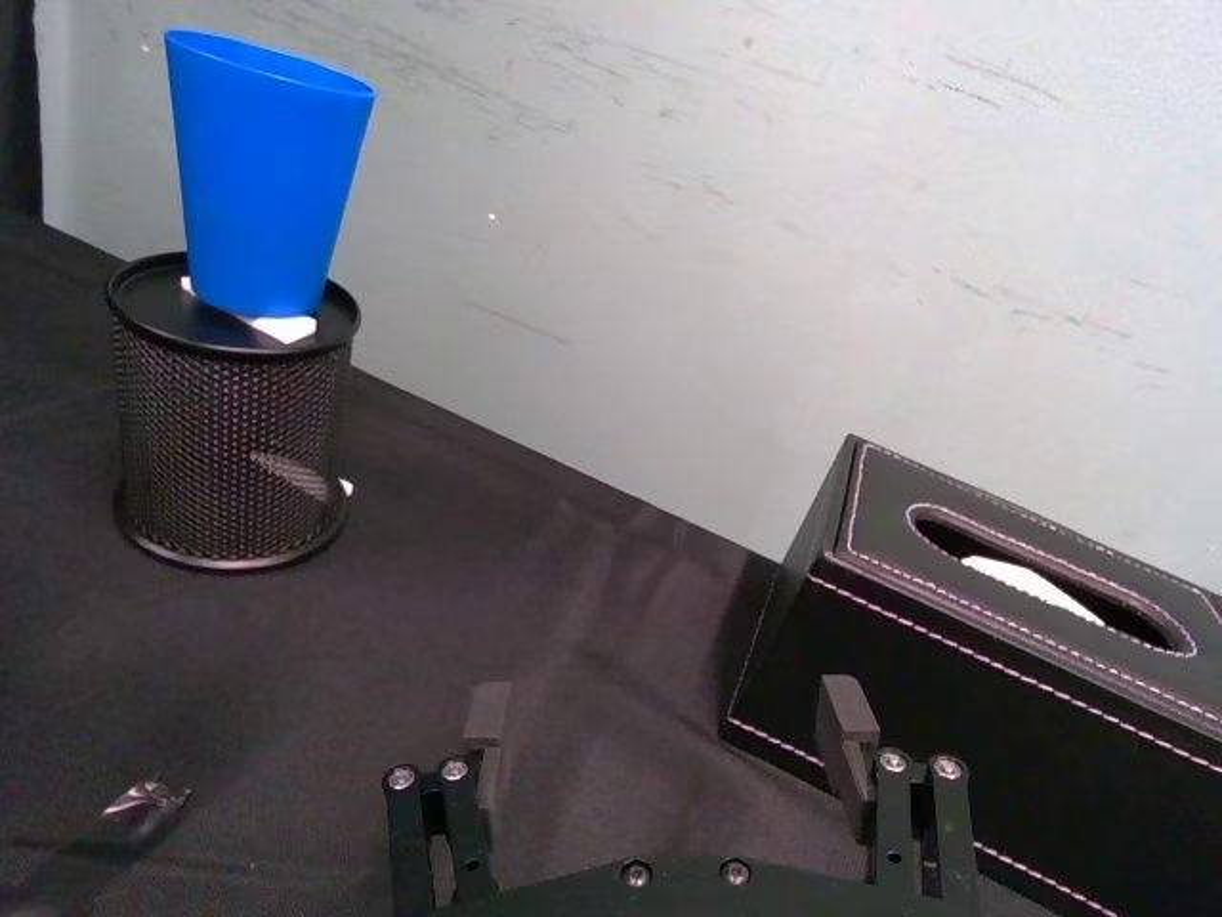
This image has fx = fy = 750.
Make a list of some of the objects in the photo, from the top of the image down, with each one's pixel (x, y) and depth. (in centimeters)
blue plastic cup: [268, 142]; 22.8 cm
black mesh pen holder: [231, 432]; 25.9 cm
black leather tissue box: [1077, 681]; 23.7 cm

